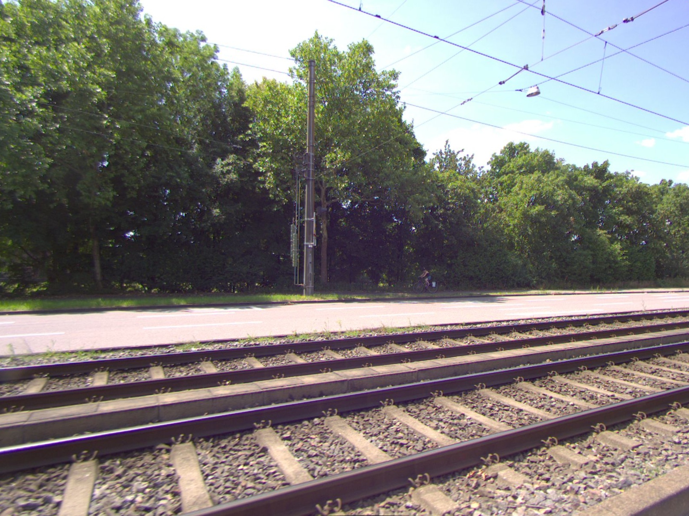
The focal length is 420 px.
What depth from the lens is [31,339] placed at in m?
8.29

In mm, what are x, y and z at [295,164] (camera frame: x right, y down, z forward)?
(-2724, -5087, 24254)

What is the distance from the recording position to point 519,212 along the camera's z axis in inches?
1275

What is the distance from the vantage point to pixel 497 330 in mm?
9165

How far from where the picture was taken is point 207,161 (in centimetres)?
2607

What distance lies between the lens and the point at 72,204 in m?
24.2

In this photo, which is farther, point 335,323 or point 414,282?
point 414,282

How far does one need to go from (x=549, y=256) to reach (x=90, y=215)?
1239 inches

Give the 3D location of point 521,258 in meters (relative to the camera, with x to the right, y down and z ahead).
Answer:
(14.13, 0.04, 33.01)

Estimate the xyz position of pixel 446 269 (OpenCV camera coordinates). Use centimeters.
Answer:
(729, 79, 2985)

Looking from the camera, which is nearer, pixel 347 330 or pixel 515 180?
pixel 347 330

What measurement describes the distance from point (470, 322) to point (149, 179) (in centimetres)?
1805

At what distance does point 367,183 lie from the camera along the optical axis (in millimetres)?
26557

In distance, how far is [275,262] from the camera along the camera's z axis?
27.6 metres

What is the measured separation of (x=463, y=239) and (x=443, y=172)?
5.00m

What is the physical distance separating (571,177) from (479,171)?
10.7 metres

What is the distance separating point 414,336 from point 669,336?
524cm

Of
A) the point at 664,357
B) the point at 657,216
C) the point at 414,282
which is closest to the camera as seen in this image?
the point at 664,357

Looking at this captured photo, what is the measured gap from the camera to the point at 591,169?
128 feet

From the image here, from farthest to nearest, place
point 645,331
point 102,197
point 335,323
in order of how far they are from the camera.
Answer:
point 102,197, point 335,323, point 645,331

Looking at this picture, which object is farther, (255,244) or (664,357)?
(255,244)

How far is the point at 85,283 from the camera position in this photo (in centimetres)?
2295

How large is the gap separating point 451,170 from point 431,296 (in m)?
12.9
